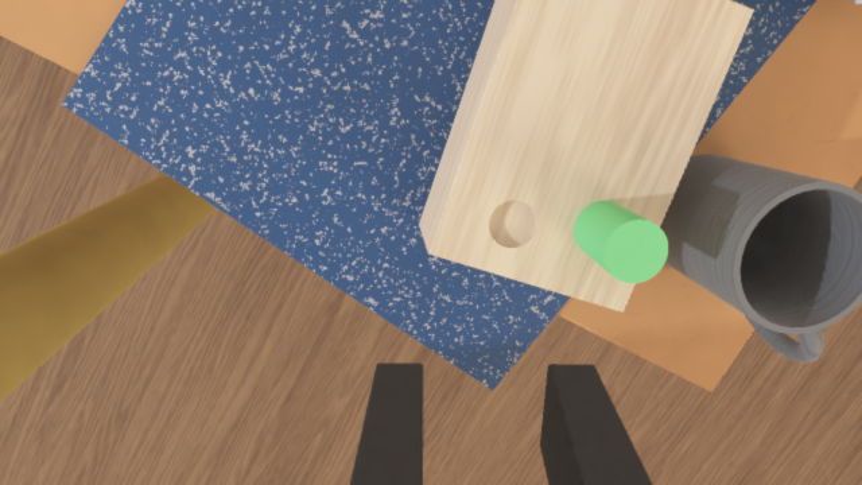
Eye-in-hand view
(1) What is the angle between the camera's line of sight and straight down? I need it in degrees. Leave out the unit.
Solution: 16
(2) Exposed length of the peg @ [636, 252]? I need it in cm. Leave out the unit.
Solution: 3.9
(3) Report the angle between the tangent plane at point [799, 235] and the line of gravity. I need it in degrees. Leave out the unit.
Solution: 0
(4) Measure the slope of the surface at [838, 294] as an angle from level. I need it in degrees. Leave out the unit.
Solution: 90
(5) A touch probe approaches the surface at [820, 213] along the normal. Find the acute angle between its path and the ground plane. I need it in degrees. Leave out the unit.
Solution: 0
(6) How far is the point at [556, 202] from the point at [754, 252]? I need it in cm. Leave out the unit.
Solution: 13.8
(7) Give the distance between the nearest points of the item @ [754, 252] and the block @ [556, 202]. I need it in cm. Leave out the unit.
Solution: 1.7
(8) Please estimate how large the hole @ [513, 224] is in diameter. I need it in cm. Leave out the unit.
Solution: 2.2
